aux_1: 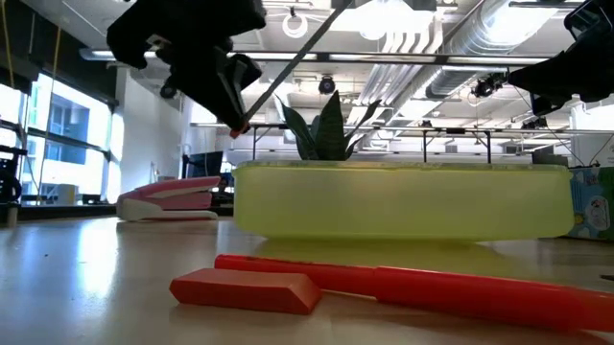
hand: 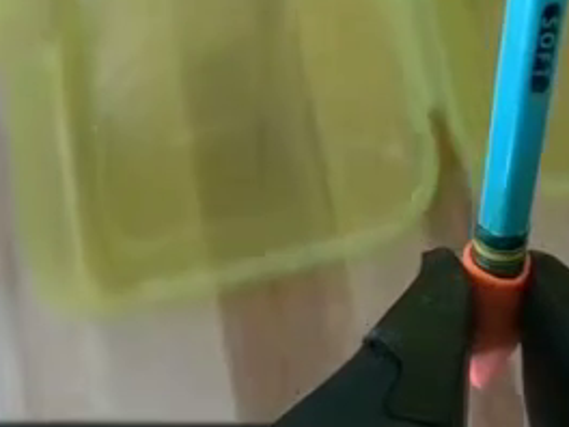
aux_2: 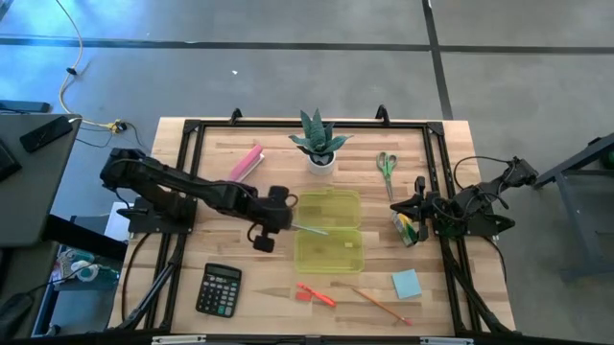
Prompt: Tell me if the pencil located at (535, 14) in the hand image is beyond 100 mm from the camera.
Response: No.

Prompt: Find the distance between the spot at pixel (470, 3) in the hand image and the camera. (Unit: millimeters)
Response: 218

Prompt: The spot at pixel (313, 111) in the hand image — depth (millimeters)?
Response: 234

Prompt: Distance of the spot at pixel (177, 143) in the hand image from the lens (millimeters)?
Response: 251

